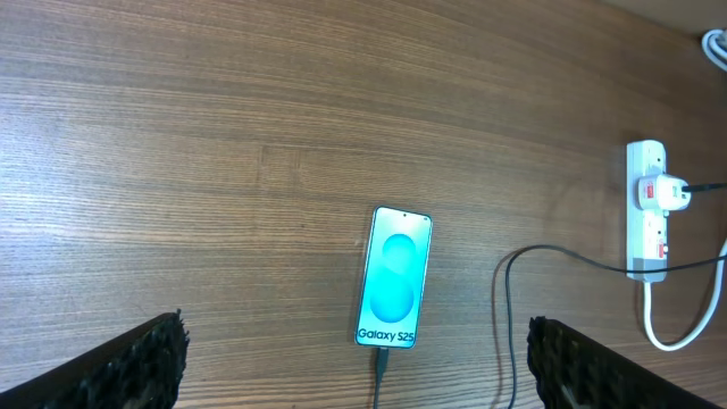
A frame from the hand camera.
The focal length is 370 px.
What's the real length of the phone at pixel 398,256, longest dimension? Report lengths in mm. Roughly is fine.
Approx. 144 mm.
closest to cam between the white adaptor at pixel 654,194 and the phone at pixel 398,256?
The phone.
What is the direct line distance between the white adaptor at pixel 654,194 and the phone at pixel 398,256? Report lengths in mm. Roughly is fine.
Approx. 381 mm.
